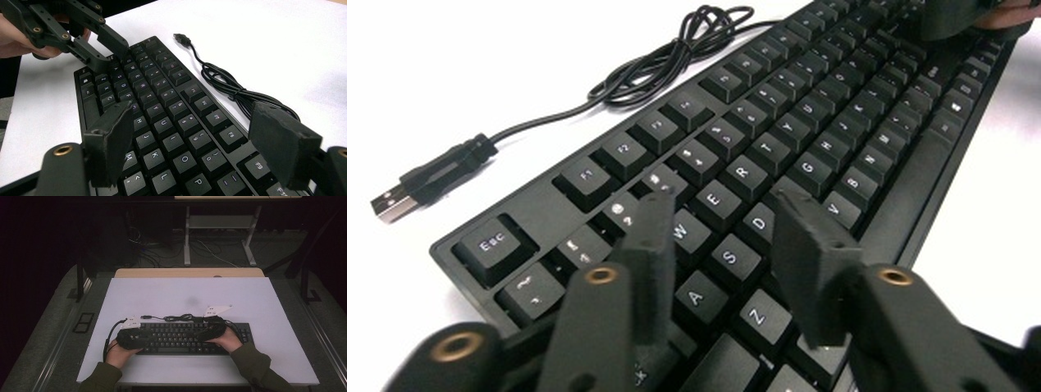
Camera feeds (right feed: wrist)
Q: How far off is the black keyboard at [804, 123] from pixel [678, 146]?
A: Estimated: 2.5 inches.
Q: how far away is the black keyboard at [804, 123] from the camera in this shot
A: It's 6.6 inches away.
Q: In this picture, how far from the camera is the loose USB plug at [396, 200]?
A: Estimated at 5.1 inches.
